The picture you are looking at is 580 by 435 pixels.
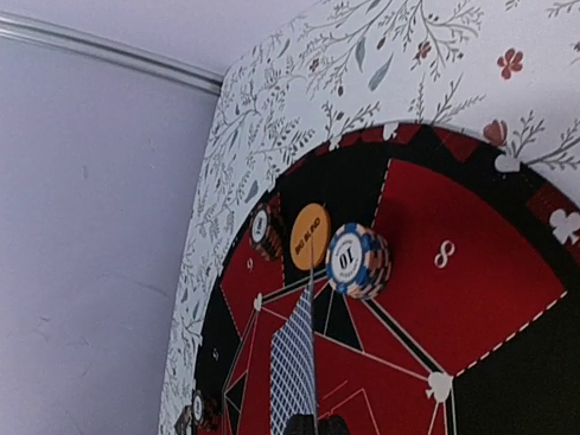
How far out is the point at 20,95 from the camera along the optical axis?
521 mm

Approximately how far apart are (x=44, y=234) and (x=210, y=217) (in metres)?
0.29

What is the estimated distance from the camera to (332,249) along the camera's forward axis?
0.23 m

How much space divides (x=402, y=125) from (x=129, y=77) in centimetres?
52.7

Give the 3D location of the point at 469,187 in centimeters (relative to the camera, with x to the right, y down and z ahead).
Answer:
(8.6, -1.5, 18.2)

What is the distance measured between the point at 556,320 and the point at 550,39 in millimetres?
129

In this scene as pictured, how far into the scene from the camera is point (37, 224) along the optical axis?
0.55m

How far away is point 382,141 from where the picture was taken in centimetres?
24.6

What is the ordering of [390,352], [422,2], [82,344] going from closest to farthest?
[390,352], [422,2], [82,344]

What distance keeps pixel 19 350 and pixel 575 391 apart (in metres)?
0.71

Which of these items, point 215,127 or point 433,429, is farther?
point 215,127

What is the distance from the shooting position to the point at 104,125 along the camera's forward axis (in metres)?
0.59

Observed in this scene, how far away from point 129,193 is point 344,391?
50.7 centimetres

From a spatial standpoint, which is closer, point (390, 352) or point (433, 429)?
point (433, 429)

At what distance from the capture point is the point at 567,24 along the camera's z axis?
0.469ft

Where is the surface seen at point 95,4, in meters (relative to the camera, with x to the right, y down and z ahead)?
(-0.262, -0.283, 0.446)

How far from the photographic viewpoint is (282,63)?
421mm

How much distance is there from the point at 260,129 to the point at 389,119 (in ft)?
0.69

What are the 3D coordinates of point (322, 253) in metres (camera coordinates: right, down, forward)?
(0.022, 0.024, 0.273)

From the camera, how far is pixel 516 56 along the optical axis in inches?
6.64

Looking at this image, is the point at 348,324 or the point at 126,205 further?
the point at 126,205

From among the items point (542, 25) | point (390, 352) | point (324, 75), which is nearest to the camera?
point (542, 25)

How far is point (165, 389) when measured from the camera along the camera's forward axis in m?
0.57
